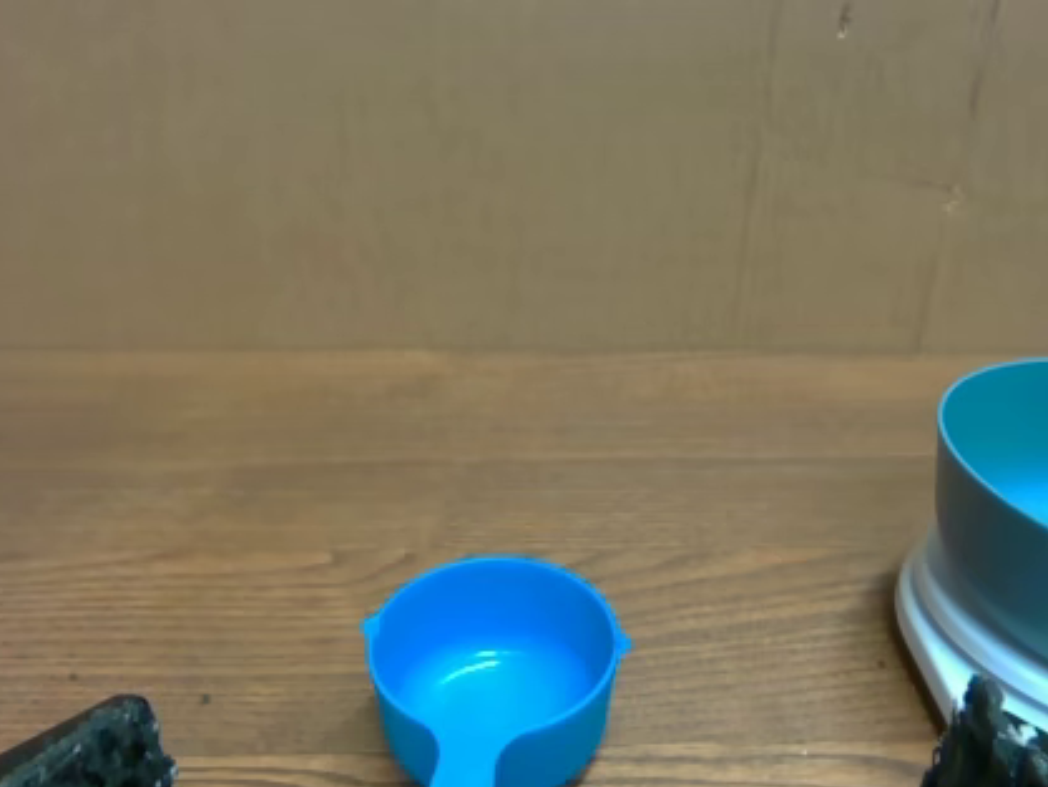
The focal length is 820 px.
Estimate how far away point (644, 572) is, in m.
0.391
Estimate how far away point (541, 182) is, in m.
0.567
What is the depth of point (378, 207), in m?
0.572
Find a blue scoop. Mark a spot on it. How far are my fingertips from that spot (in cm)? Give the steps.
Where the fingertips would meet: at (560, 743), depth ≈ 9.5 cm
Blue scoop: at (496, 639), depth ≈ 32.7 cm
Forward = object depth - fingertip depth = 32.7 - 9.5 = 23.2 cm
Right of the fingertips ≈ -2.8 cm
Down from the fingertips ≈ 4.0 cm
Distance = √(forward² + right² + down²) = √(23.2² + (-2.8)² + 4.0²) = 23.7 cm
